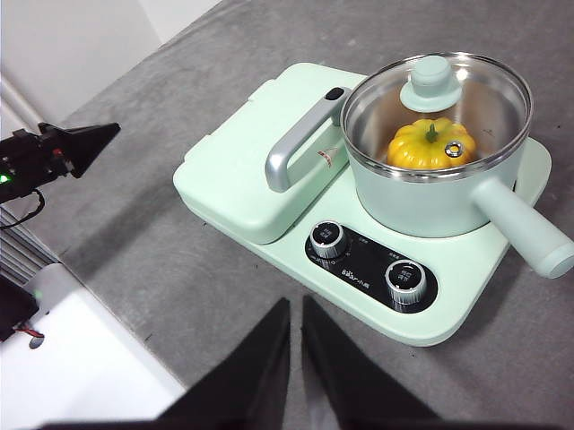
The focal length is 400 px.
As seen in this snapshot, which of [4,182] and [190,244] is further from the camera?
[190,244]

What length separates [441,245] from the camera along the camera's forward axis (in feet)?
1.213

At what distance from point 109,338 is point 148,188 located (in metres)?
0.234

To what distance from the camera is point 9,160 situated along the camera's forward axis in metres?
0.421

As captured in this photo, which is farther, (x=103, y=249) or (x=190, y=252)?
(x=103, y=249)

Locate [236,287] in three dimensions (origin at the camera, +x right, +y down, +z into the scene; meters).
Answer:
(-0.067, 0.085, 0.467)

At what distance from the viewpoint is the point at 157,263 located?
1.708 ft

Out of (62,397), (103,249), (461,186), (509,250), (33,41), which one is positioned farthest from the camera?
(33,41)

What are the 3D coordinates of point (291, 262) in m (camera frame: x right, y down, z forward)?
(-0.003, 0.048, 0.400)

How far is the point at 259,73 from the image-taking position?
733 mm

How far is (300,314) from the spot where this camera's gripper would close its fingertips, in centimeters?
31.2

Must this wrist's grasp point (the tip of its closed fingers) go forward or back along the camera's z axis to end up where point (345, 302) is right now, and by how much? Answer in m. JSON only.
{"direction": "forward", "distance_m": 0.238}

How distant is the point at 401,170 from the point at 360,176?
6.2 centimetres

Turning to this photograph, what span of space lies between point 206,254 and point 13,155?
0.231 metres

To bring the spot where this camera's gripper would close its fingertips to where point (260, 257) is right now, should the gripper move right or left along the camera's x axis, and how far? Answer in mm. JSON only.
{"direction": "left", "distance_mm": 41}

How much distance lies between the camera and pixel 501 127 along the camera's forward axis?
348 mm

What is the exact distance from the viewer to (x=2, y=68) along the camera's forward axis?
120.6 centimetres

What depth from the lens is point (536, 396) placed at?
32.7cm

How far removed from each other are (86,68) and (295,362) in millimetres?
1354

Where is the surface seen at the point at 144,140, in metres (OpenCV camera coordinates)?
(-0.256, -0.127, 0.696)

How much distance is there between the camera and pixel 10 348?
0.499 metres

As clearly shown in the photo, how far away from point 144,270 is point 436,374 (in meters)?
0.362

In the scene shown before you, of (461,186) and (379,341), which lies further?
(379,341)

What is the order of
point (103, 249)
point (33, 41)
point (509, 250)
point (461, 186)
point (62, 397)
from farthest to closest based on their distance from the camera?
point (33, 41), point (103, 249), point (62, 397), point (509, 250), point (461, 186)

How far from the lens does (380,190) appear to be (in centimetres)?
36.0

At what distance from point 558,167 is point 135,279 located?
514 millimetres

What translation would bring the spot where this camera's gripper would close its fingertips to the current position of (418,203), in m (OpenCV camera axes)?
(0.104, -0.038, 0.220)
